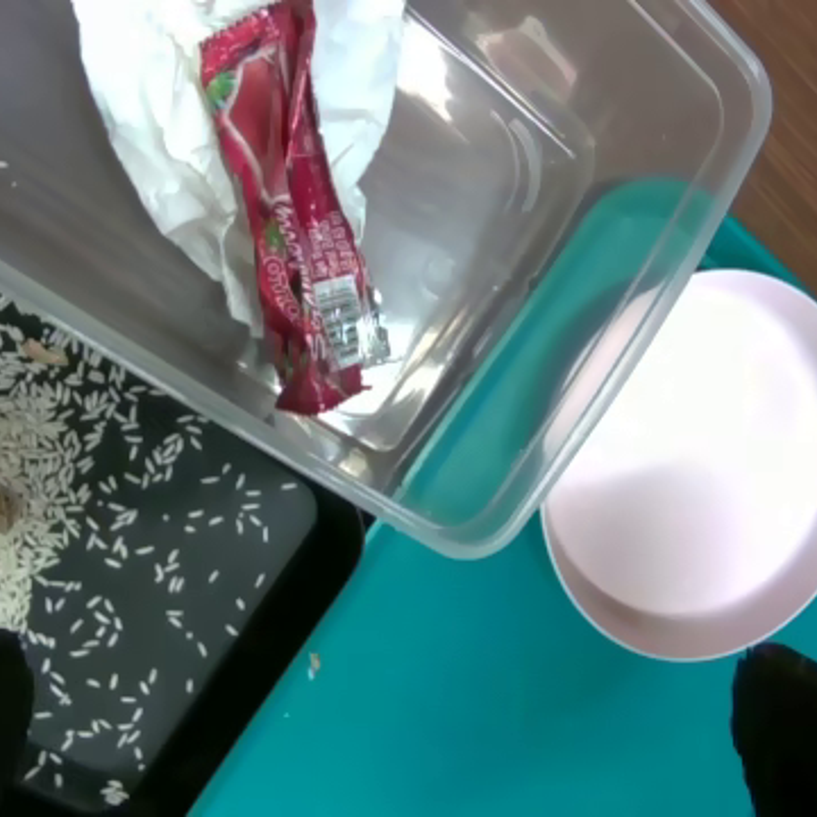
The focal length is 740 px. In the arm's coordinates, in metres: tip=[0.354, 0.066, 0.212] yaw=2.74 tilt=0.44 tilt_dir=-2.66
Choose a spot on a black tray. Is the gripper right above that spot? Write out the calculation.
Black tray: pixel (259, 534)
Going straight down, the gripper lands at: (231, 432)
Error right in the image ≈ 0.011 m
Error up in the image ≈ -0.043 m
Image right, in the arm's axes = (cos(yaw), sin(yaw)) = (cos(2.74), sin(2.74)) = (-0.920, 0.391)
Image up, in the arm's axes = (-sin(yaw), cos(yaw)) = (-0.391, -0.920)
Move = error right × image right + error up × image up = 0.011 × (-0.920, 0.391) + (-0.043) × (-0.391, -0.920) = (0.007, 0.044) m
Target = tip + move = (0.354, 0.066) + (0.007, 0.044) = (0.361, 0.110) m
Distance to move = √(0.007² + 0.044²) = 0.045 m
Lined up (within 0.02 m)? 0.045 ≥ 0.02, so no
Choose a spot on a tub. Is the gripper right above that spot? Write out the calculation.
Tub: pixel (657, 253)
Going straight down, the gripper lands at: (231, 432)
Error right in the image ≈ 0.127 m
Error up in the image ≈ 0.068 m
Image right, in the arm's axes = (cos(yaw), sin(yaw)) = (cos(2.74), sin(2.74)) = (-0.920, 0.391)
Image up, in the arm's axes = (-sin(yaw), cos(yaw)) = (-0.391, -0.920)
Move = error right × image right + error up × image up = 0.127 × (-0.920, 0.391) + 0.068 × (-0.391, -0.920) = (-0.143, -0.013) m
Target = tip + move = (0.354, 0.066) + (-0.143, -0.013) = (0.211, 0.053) m
Distance to move = √((-0.143)² + (-0.013)²) = 0.144 m
Lined up (within 0.02 m)? 0.144 ≥ 0.02, so no
